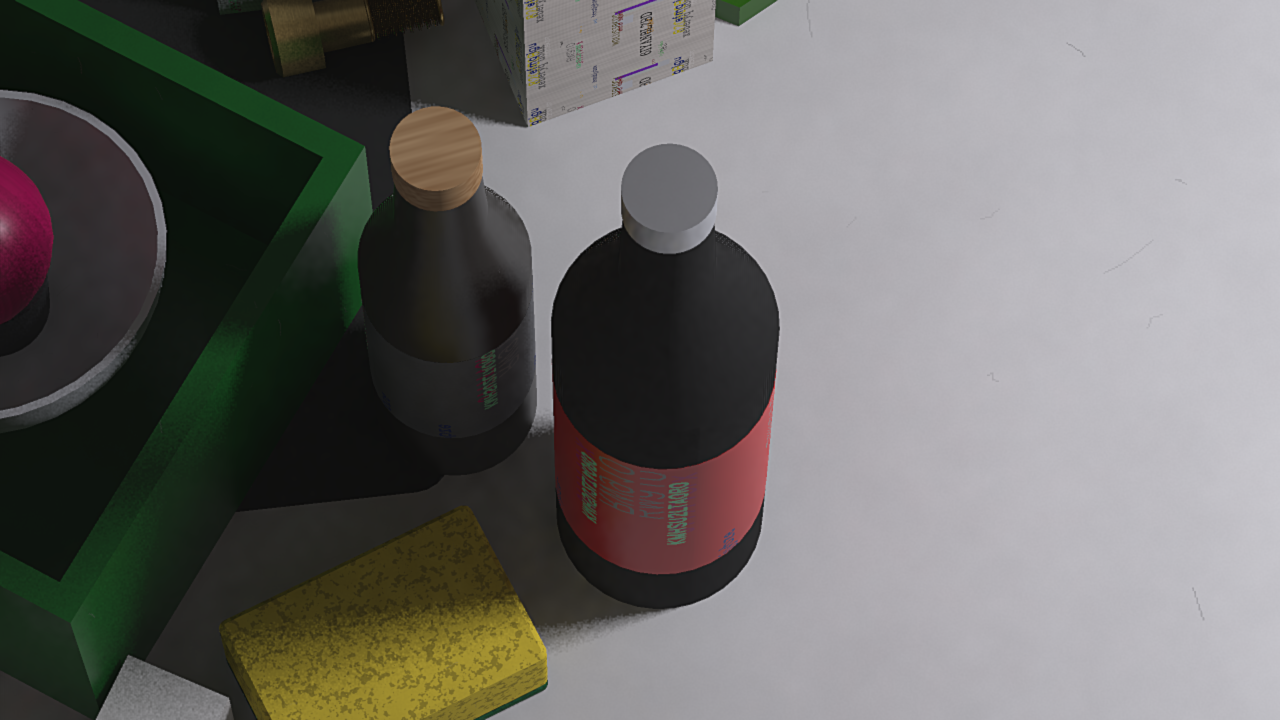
The distance separating the bottle at <663, 392> and the spot at pixel <1146, 448> is roughly 0.28 m.
Seen from the camera, the bottle at <663, 392> lies at a depth of 1.58 m.
The Euclidean distance from the sponge at <393, 635> to the spot at pixel <109, 226> measures 0.18 m.
Along the camera's viewing axis, the sponge at <393, 635> is 1.72 m out.
